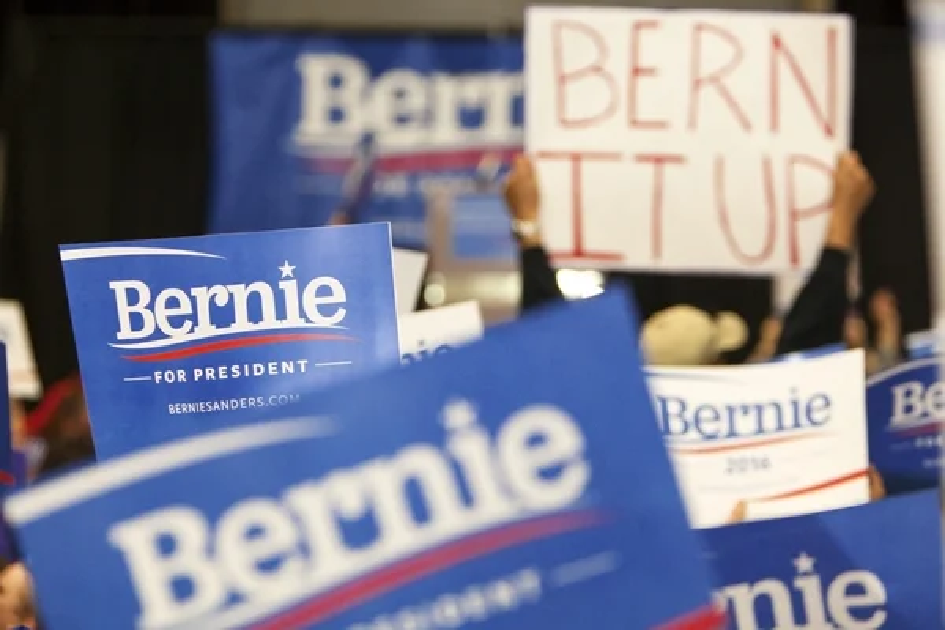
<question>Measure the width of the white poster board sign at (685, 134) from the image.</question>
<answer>0.78 m</answer>
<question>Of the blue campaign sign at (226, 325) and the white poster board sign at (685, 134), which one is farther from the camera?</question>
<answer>The white poster board sign</answer>
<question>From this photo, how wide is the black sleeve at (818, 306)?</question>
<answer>0.12 m</answer>
